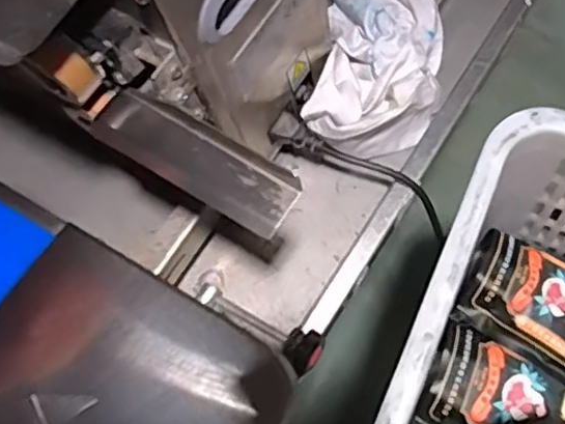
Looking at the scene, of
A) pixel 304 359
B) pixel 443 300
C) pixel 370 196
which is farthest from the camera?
pixel 370 196

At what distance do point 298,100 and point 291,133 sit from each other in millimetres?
31

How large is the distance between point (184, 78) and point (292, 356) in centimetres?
16.2

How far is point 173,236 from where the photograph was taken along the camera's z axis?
0.507m

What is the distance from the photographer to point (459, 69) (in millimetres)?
581

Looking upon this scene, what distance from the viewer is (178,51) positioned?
14.71 inches

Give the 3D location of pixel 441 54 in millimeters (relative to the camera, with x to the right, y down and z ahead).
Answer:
(137, -137, 577)

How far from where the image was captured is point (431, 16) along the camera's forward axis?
580mm

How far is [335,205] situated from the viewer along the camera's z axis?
0.565 meters

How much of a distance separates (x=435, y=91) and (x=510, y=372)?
9.87 inches

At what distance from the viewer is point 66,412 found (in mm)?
351

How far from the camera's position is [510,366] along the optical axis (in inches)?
23.02

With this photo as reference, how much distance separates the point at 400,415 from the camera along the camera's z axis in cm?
41.7

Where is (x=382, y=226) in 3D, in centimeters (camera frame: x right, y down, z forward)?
(7.7, 1.1, 52.2)

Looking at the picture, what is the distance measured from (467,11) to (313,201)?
230 mm

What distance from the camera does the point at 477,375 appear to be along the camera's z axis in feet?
1.898

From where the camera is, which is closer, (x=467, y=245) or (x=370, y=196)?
(x=467, y=245)

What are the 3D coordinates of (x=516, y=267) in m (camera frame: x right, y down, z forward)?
(0.211, 0.051, 0.601)

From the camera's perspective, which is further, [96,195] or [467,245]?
[96,195]

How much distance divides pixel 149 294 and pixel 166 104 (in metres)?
0.103

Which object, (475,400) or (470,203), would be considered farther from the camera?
(475,400)

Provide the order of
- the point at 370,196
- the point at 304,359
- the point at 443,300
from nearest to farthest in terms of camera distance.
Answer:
the point at 304,359
the point at 443,300
the point at 370,196
